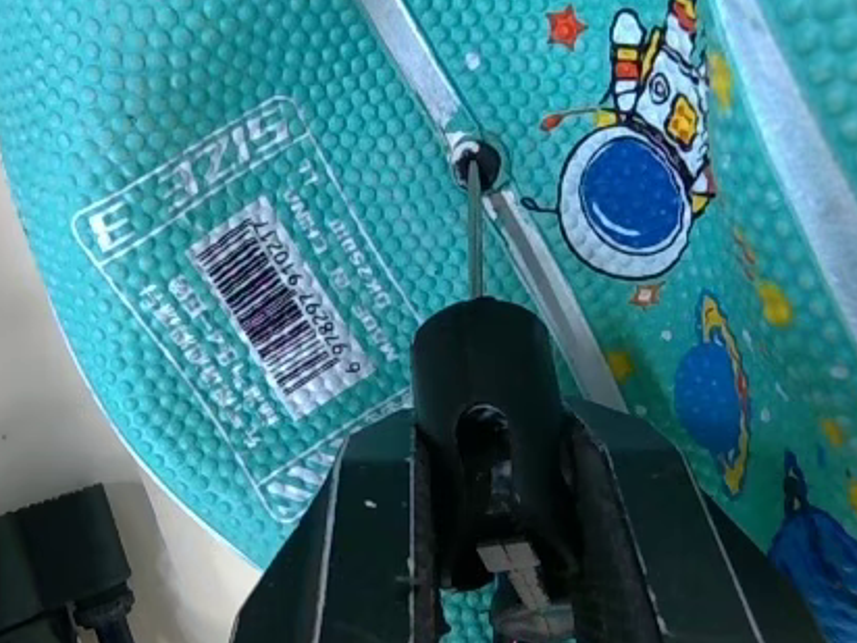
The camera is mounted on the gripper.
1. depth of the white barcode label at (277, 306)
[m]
0.122 metres
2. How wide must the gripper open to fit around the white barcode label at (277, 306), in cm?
1.3 centimetres
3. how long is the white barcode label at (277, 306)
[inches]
1.2 inches
